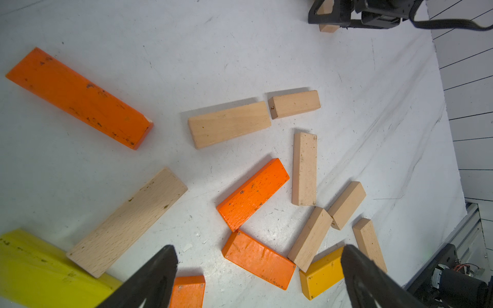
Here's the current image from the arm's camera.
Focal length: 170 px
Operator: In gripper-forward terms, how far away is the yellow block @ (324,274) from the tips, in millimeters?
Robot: 73
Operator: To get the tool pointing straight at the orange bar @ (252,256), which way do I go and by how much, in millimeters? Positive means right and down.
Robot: (-1, +88)
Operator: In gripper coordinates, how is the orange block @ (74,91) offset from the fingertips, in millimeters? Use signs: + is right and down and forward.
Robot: (-139, -68, +78)
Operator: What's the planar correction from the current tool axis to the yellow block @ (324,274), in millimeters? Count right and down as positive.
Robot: (+92, +144)
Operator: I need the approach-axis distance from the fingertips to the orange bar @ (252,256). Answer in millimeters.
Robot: 58
